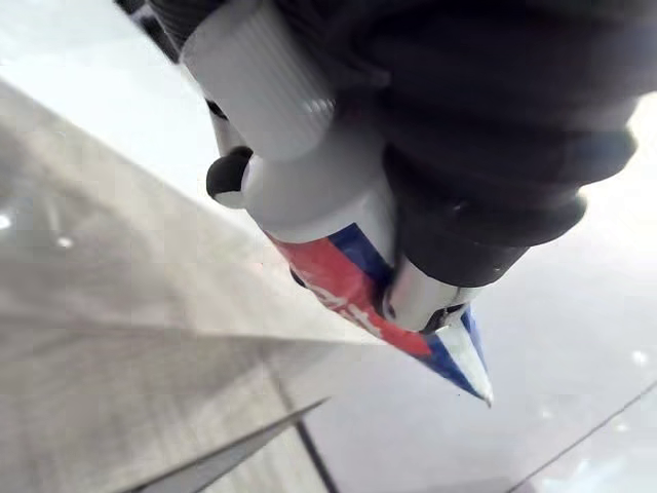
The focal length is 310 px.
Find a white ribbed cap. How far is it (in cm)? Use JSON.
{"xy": [242, 55], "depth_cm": 6.0}
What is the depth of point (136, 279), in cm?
15.5
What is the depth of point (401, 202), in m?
0.070
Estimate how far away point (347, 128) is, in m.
0.069
